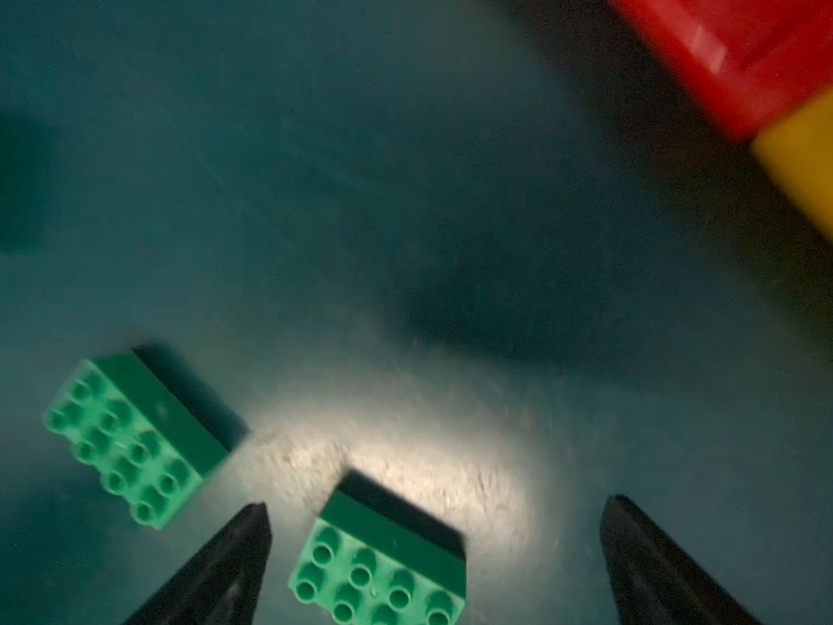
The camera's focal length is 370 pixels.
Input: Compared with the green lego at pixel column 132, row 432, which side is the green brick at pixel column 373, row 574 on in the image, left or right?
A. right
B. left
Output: A.
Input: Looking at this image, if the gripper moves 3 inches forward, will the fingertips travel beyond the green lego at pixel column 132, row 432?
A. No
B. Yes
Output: B.
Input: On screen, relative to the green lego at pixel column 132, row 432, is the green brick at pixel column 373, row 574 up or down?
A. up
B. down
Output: B.
